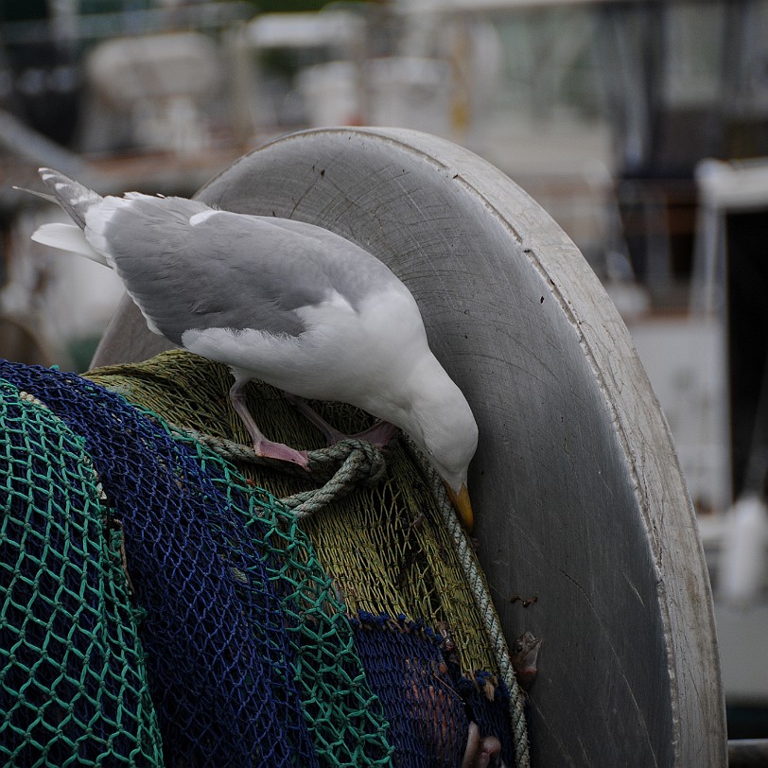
**Question:** How far away from the viewer does point (291,635) sit? A rough figure will do.
**Answer:** 1.4m from the camera.

**Question:** Need the closer of point (194,414) and point (113,541) to the camera.
**Answer:** Closer: point (113,541)

**Question:** depth of point (471,397)
A rough figure will do.
**Answer:** 1.5m, roughly.

**Question:** Along the viewing direction, how far away is the seagull? A rough figure will do.
**Answer:** 1.5m from the camera.

**Question:** Can you estimate how far point (194,414) is from point (471,397)? A rough figure will do.
**Answer:** My estimate is 0.3m.

